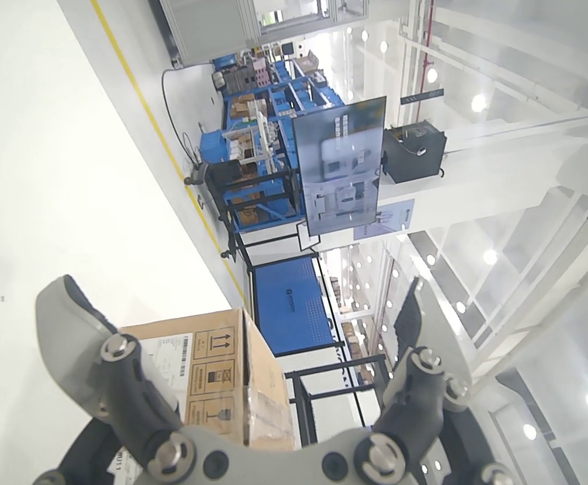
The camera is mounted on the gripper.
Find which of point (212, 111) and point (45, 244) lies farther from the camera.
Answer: Looks like point (212, 111).
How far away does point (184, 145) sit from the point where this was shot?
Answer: 2.76 m.
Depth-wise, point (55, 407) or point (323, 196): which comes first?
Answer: point (55, 407)
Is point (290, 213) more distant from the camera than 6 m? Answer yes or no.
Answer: No.
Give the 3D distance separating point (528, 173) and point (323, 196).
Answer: approx 3.09 m
